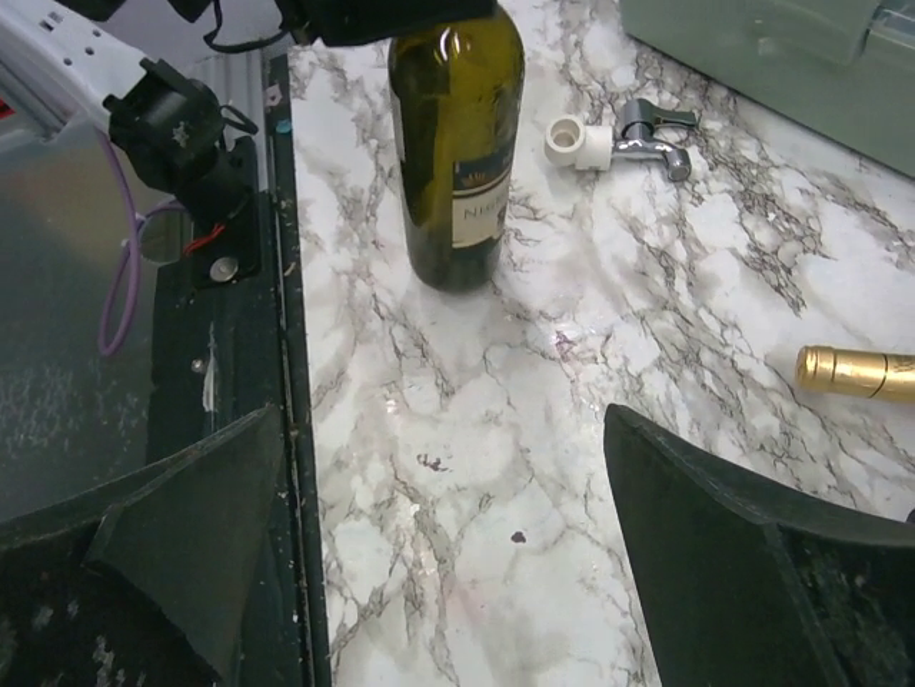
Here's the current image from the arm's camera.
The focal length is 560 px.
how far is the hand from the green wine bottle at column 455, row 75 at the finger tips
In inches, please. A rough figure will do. About 8 in.
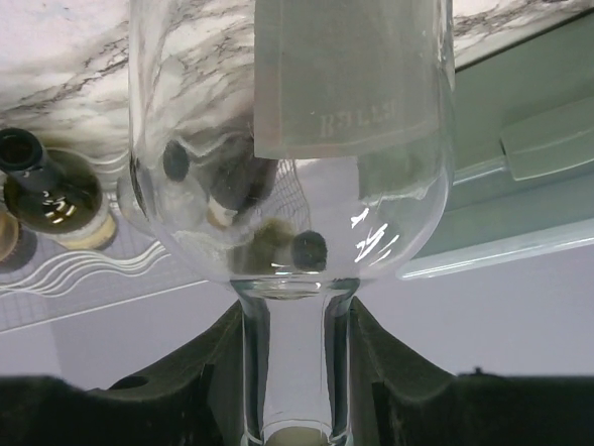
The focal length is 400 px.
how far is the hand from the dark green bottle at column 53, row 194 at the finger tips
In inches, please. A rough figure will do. About 11 in.
